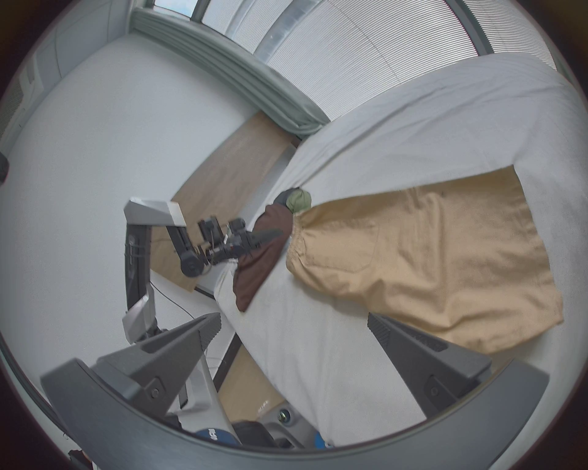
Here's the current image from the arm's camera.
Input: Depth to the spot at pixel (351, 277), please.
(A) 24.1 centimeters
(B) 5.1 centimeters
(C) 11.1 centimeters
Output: A
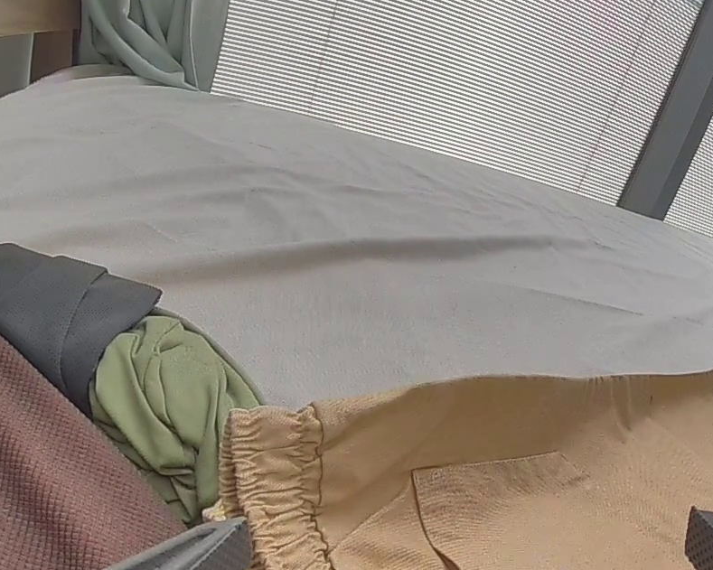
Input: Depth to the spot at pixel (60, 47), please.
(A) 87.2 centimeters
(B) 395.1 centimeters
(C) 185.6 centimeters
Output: A
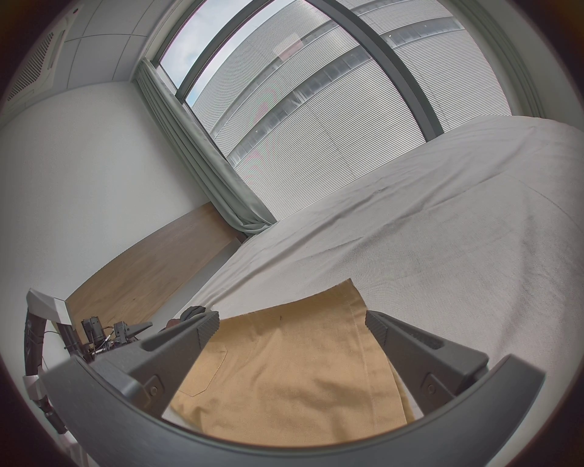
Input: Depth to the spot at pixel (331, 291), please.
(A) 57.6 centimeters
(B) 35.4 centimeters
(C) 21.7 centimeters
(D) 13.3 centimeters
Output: C
